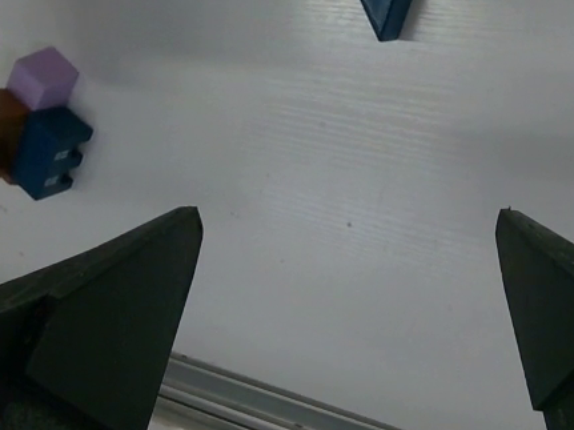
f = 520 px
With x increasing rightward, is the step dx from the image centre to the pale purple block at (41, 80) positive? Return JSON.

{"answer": "no"}

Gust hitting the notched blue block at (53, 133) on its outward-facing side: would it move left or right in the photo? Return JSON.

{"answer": "right"}

